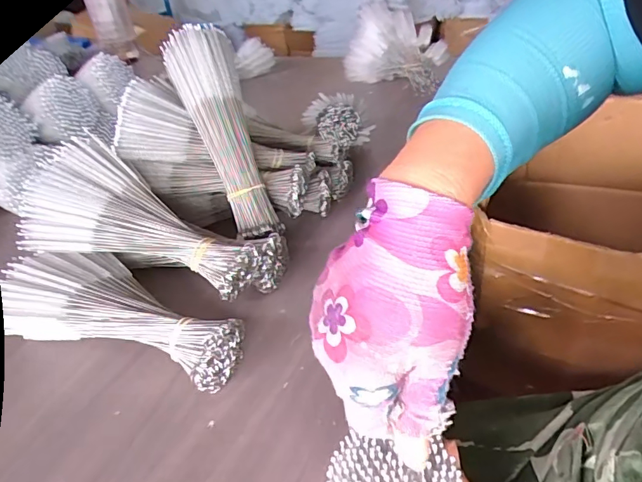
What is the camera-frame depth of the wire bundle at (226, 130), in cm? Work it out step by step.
Edge pixels: (189, 23), (249, 237)
Physical size across the view ≈ 22.6 cm
Size in pixels = sqrt((249 - 189)^2 + (237 - 23)^2) = 222 px
Focal length ≈ 470 px
Depth = focal length * physical size / size in pixels = 470 * 22.6 / 222 = 47.8 cm
